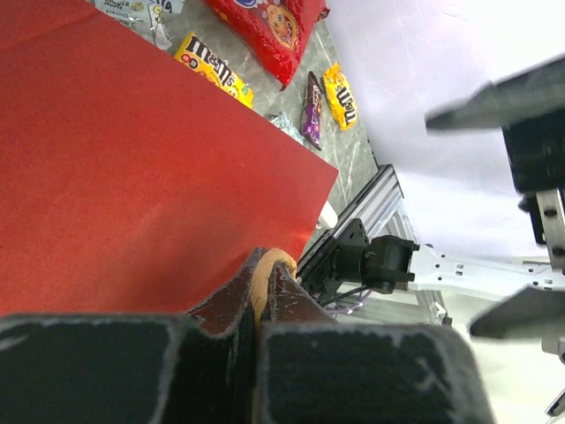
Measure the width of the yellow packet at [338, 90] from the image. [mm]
roughly 44 millimeters
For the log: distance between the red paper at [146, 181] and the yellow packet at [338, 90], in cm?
Approximately 51.5 centimeters.
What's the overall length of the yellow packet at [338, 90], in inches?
It's about 4.3 inches long.
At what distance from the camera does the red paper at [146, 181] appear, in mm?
The camera is 174 millimeters from the red paper at [146, 181].
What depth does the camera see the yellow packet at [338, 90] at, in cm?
Close to 61.5 centimeters.
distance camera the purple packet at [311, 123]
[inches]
Estimated at 22.2 inches.
